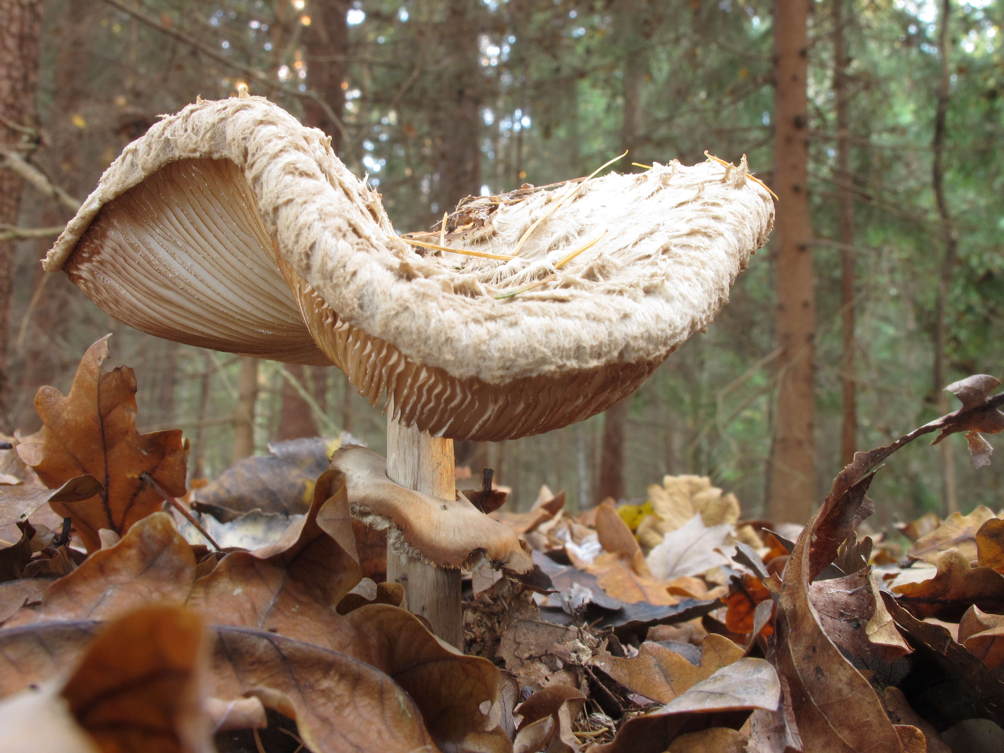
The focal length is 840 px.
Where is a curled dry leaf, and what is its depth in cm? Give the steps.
Pixel: (102, 448)
Edge pixels: (80, 362), (133, 522)
Span in pixels = √((133 − 80)² + (522 − 362)²) = 169 px
Real span ≈ 3.8 cm
Depth = focal length × real span ÷ span in pixels = 840 × 3.8 ÷ 169 = 18.9 cm
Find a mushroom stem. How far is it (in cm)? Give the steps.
Pixel: (411, 572)
Edge pixels: (413, 428), (439, 636)
Span in pixels = √((439 − 413)² + (636 − 428)²) = 210 px
Real span ≈ 4.7 cm
Depth = focal length × real span ÷ span in pixels = 840 × 4.7 ÷ 210 = 18.8 cm
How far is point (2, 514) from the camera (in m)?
0.185
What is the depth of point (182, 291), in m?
0.187
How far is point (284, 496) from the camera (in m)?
0.255
